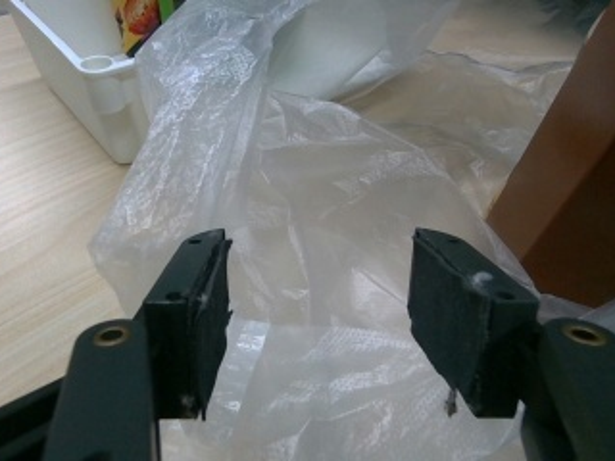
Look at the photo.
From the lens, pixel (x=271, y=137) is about 15.2 centimetres away.
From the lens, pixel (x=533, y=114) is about 26.1 centimetres away.
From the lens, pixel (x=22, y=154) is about 27.5 centimetres away.
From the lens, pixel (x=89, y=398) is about 5.3 centimetres away.
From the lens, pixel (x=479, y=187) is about 27.6 centimetres away.
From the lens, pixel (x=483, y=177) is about 28.0 centimetres away.
